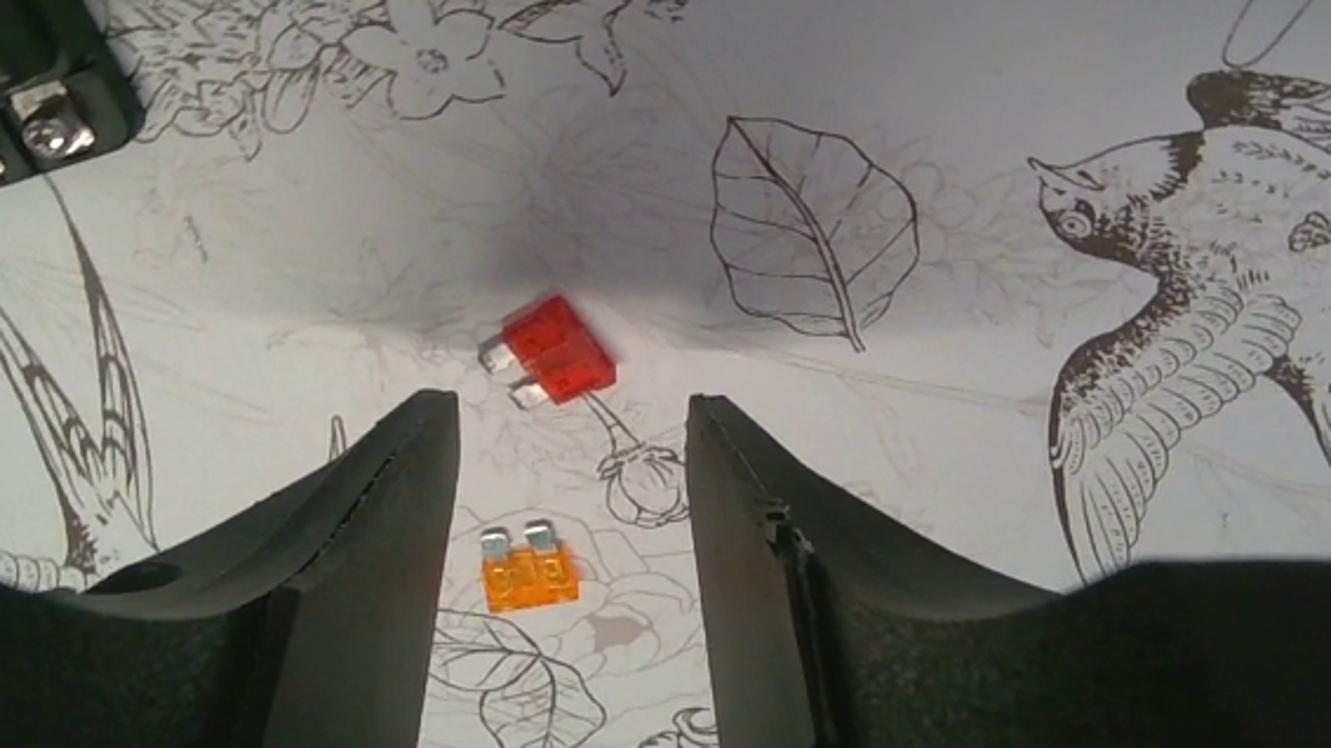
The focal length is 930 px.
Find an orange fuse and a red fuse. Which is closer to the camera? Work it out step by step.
Orange fuse: pixel (534, 575), depth: about 18.8 cm
Red fuse: pixel (544, 339), depth: about 15.9 cm
Compare the depths: 15.9 < 18.8
Closer to the camera: red fuse
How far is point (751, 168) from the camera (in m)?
0.15
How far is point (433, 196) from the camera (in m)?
0.15
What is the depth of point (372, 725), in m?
0.09
